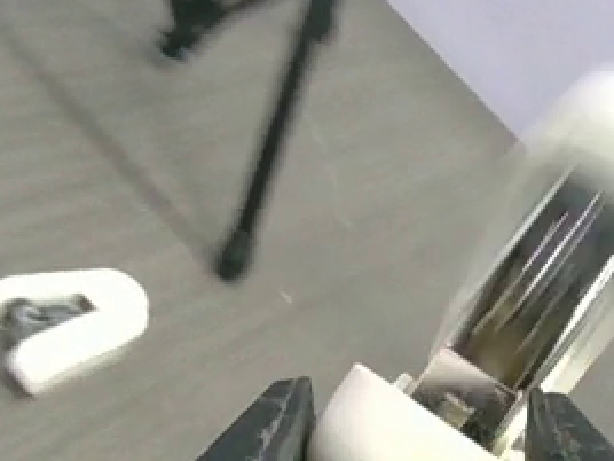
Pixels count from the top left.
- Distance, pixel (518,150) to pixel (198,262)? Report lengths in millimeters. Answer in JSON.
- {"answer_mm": 394}
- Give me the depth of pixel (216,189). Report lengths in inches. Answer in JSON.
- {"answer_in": 22.8}
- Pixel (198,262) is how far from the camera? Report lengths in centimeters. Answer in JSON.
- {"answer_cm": 53.0}
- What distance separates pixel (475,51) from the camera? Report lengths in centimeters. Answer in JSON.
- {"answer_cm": 88.4}
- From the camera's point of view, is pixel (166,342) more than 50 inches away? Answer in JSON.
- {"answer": false}
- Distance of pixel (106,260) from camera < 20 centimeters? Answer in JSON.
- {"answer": false}
